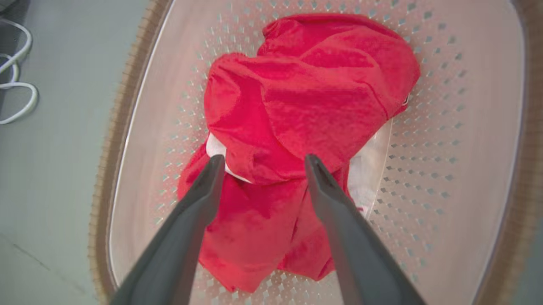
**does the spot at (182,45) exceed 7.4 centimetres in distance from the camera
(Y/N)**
Y

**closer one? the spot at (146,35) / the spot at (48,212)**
The spot at (146,35)

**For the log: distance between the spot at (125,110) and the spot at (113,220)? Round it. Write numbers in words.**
Eight centimetres

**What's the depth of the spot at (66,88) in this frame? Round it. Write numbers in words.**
Thirty-two centimetres

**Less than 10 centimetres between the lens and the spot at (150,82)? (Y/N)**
N

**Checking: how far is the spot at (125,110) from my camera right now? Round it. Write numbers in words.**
Fifteen centimetres

